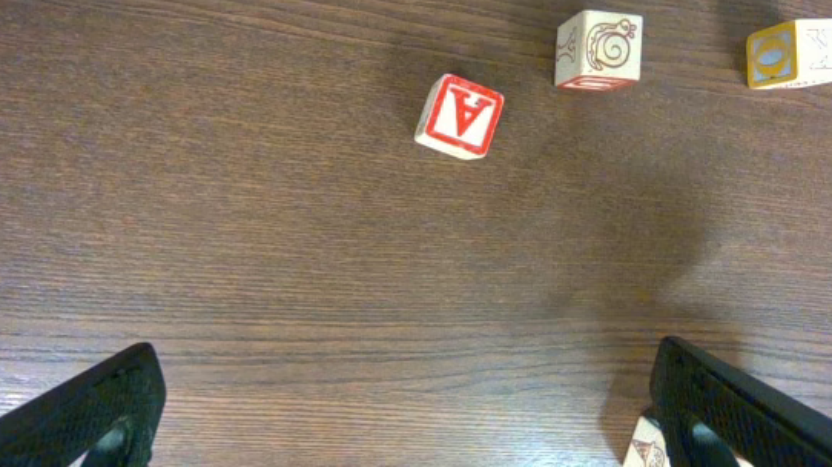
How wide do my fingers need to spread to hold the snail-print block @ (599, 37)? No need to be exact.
It measures about 38 mm.

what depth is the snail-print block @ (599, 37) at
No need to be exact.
232 mm, roughly.

